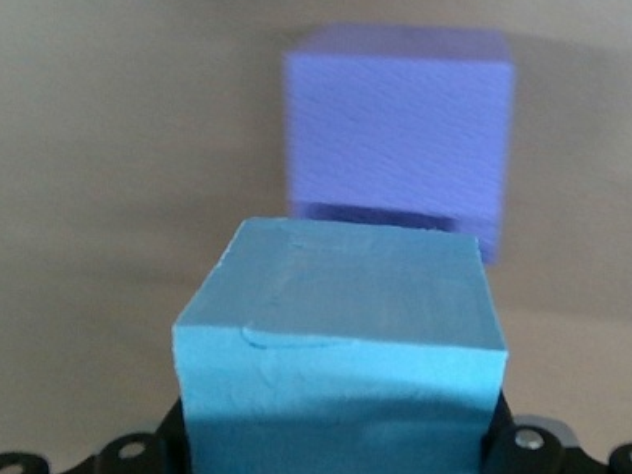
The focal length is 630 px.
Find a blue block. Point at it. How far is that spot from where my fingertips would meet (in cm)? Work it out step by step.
Where the fingertips would meet: at (347, 385), depth ~ 16.4 cm
Blue block: at (340, 348), depth ~ 11.3 cm
Forward = object depth - fingertip depth = 11.3 - 16.4 = -5.1 cm
Right of the fingertips ~ 0.2 cm
Down from the fingertips ~ -2.5 cm
Distance = sqrt(forward**2 + right**2 + down**2) = sqrt((-5.1)**2 + 0.2**2 + (-2.5)**2) = 5.7 cm
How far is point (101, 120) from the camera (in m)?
0.25
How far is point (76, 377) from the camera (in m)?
0.30
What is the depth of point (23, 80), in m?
0.25
